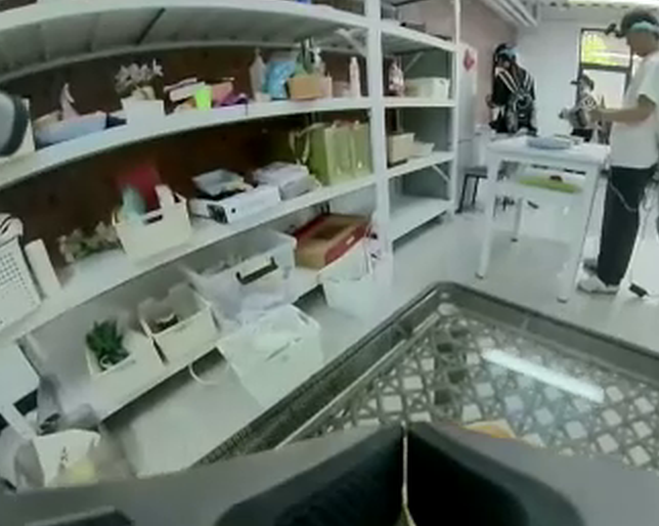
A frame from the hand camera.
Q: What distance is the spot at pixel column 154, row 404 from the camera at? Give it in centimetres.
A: about 124.3 centimetres
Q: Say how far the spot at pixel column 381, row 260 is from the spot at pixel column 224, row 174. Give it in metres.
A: about 0.930 metres
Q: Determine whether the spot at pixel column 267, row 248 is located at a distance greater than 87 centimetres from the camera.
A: yes
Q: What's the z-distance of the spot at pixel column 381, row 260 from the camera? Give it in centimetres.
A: about 173.2 centimetres
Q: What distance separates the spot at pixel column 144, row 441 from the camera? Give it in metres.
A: about 1.089 metres
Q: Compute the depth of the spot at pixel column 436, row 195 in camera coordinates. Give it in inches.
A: about 106.4 inches
